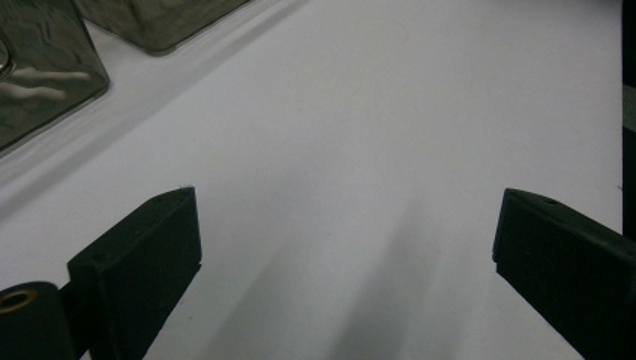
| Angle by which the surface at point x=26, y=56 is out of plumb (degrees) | 1 deg |
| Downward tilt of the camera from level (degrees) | 55 deg |
